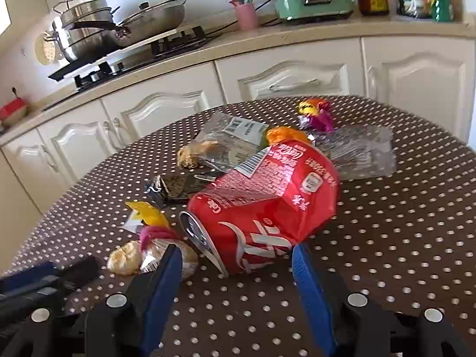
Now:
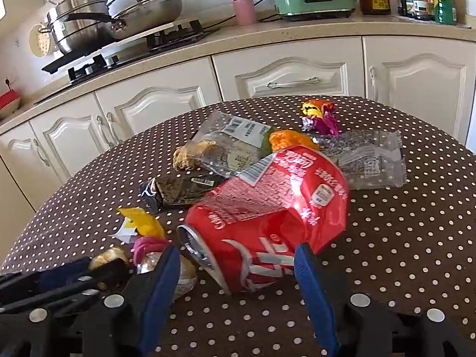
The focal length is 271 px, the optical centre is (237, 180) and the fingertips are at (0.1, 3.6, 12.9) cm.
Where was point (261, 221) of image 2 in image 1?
[255, 207]
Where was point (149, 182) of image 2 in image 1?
[154, 179]
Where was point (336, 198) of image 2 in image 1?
[325, 185]
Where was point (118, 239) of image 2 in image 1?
[125, 230]
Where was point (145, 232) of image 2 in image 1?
[150, 222]
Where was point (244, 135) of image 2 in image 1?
[244, 134]
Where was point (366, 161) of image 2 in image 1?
[358, 154]
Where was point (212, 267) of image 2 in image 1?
[211, 251]
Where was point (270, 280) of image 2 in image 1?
[264, 260]
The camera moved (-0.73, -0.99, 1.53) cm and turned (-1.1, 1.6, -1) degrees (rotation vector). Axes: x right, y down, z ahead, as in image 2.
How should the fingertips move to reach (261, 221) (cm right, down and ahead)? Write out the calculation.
Same point in image 1: (255, 207)
Lens distortion: small
Corrected for the turn = (255, 207) rotated by (1.1, -1.6, 1) degrees = (247, 202)
Shift in y = 202 - 221 = -19 px
Pixels from centre = 202 - 180 = 22 px
Depth = (focal length * move down - pixels from centre * move ahead) / shift = (271 * (-0.99) - 22 * 1.53) / (-19) = (-268.29 - 33.66) / (-19) = -301.95 / (-19) = 15.9 cm
Right of the camera = (x - centre x) * depth / focal length = (261 - 237) * 15.9 / 271 = 1.4 cm
Down from the camera = (y - centre y) * depth / focal length = (221 - 180) * 15.9 / 271 = 2.4 cm
From the fingertips = (right, down, depth) - fingertips = (1.4, 2.4, 15.9) - (0.1, 3.6, 12.9) = (1.3, -1.2, 3.0) cm
If I closed now, would that point be between the fingertips? no
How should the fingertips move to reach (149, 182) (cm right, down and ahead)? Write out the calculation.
Same point in image 1: (154, 179)
Lens distortion: small
Corrected for the turn = (154, 179) rotated by (1.1, -1.6, 1) degrees = (146, 172)
Shift in y = 172 - 182 = -10 px
Pixels from centre = 172 - 180 = -8 px
Depth = (focal length * move down - pixels from centre * move ahead) / shift = (271 * (-0.99) - (-8) * 1.53) / (-10) = (-268.29 - (-12.24)) / (-10) = -256.05 / (-10) = 25.6 cm
Right of the camera ~ -8.7 cm
Down from the camera ~ 0.2 cm
From the fingertips = (right, down, depth) - fingertips = (-8.7, 0.2, 25.6) - (0.1, 3.6, 12.9) = (-8.8, -3.4, 12.7) cm
If I closed now, would that point be between the fingertips? no
